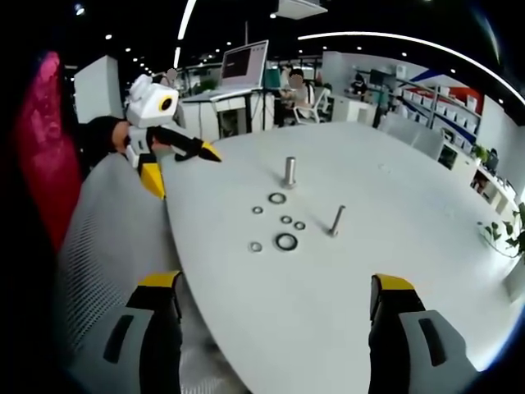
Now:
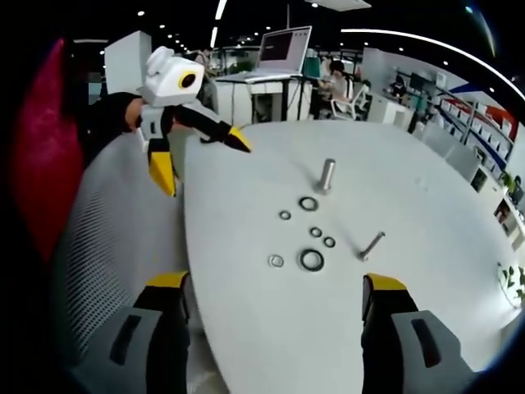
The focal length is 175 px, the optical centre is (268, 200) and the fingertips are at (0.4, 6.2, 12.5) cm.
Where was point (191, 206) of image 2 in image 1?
[175, 215]
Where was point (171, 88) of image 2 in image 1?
[153, 111]
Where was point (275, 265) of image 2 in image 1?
[254, 250]
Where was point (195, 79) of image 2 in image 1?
[171, 102]
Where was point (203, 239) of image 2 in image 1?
[189, 239]
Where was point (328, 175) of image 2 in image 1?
[291, 171]
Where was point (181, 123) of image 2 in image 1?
[160, 142]
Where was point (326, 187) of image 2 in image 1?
[291, 182]
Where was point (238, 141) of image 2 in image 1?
[210, 153]
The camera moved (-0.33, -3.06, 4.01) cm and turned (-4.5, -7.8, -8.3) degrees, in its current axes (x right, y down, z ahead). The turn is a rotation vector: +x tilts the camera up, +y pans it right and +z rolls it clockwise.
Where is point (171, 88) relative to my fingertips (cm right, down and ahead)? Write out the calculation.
In image 1: (153, 111)
Lens distortion: too large to triangulate
Depth ≈ 14.6 cm
Right of the camera ≈ -11.1 cm
Down from the camera ≈ -12.8 cm
From the fingertips = (right, down, depth) − fingertips = (-11.1, -12.8, 14.6) − (0.4, 6.2, 12.5) = (-11.5, -19.0, 2.1) cm
Between the fingers? no
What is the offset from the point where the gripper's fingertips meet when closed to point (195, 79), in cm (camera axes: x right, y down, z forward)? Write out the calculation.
In image 1: (171, 102)
Lens distortion: too large to triangulate
Depth ≈ 16.4 cm
Right of the camera ≈ -9.1 cm
Down from the camera ≈ -15.0 cm
From the fingertips = (right, down, depth) − fingertips = (-9.1, -15.0, 16.4) − (0.4, 6.2, 12.5) = (-9.5, -21.2, 3.9) cm
Between the fingers? no
